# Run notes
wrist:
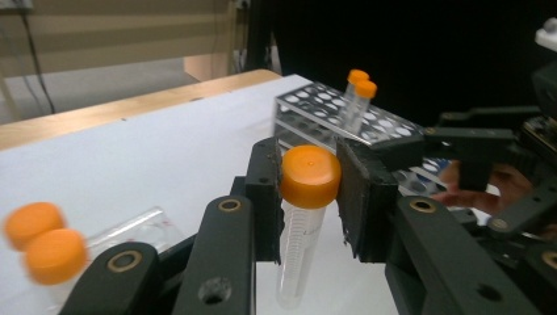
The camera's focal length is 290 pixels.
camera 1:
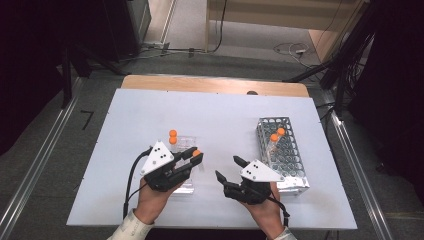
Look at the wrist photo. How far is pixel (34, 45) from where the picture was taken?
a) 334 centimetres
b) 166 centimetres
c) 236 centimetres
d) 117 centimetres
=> d)
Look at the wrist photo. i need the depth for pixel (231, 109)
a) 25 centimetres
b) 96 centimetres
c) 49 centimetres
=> c)
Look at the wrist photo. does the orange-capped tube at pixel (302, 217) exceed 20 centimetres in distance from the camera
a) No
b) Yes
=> a)
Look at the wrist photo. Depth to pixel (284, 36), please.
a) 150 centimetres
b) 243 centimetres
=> a)
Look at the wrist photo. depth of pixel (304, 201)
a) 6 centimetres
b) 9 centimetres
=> b)
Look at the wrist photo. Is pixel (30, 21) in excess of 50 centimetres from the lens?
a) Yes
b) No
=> a)
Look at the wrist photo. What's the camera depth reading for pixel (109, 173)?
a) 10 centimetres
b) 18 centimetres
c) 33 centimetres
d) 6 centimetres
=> c)
